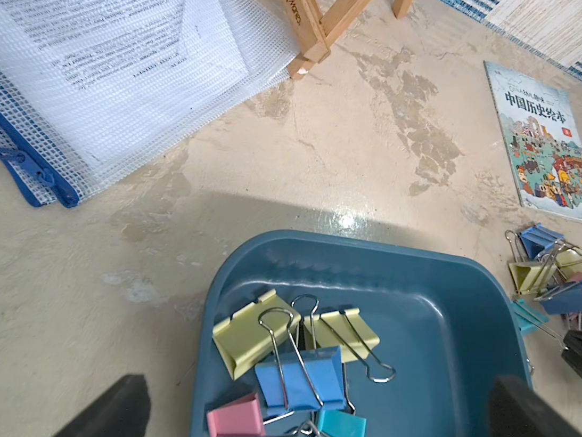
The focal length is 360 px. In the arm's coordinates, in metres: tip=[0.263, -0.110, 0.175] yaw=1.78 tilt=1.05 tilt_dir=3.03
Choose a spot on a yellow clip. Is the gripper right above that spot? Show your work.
Yellow clip: pixel (241, 339)
Going straight down, the gripper lands at: (197, 394)
Error right in the image ≈ 0.019 m
Error up in the image ≈ 0.029 m
Image right, in the arm's axes = (cos(yaw), sin(yaw)) = (cos(1.78), sin(1.78)) = (-0.208, 0.978)
Image up, in the arm's axes = (-sin(yaw), cos(yaw)) = (-0.978, -0.208)
Move = error right × image right + error up × image up = 0.019 × (-0.208, 0.978) + 0.029 × (-0.978, -0.208) = (-0.032, 0.013) m
Target = tip + move = (0.263, -0.110) + (-0.032, 0.013) = (0.231, -0.097) m
Length of the move = √((-0.032)² + 0.013²) = 0.035 m
Lined up (within 0.02 m)? 0.035 ≥ 0.02, so no
